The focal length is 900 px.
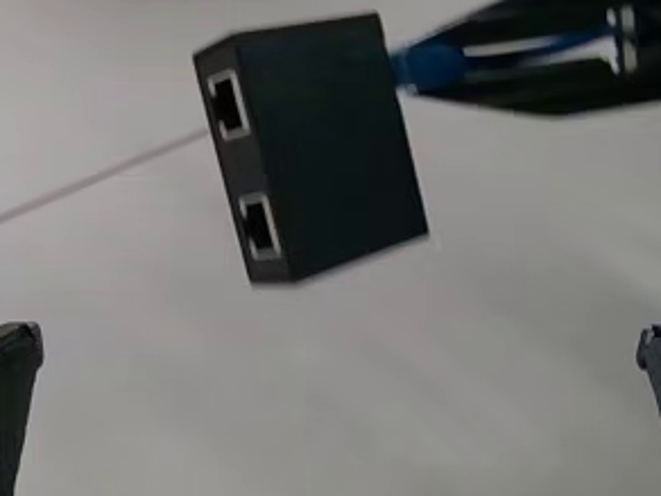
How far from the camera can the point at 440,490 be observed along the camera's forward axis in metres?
0.243

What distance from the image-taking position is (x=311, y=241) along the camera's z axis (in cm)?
19.7

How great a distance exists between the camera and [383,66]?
203 mm

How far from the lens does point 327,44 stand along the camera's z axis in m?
0.192

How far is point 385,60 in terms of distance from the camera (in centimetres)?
20.4

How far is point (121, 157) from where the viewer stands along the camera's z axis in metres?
0.317

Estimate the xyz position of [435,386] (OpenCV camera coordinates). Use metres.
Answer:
(0.031, 0.042, 0.272)

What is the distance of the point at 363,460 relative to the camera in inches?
9.47

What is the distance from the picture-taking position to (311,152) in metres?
0.192

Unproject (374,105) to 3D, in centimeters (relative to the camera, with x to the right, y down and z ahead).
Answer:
(0.9, -3.2, 20.2)

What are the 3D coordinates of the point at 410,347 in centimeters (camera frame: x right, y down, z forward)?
(2.5, 3.1, 28.2)

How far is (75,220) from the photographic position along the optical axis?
0.282 m
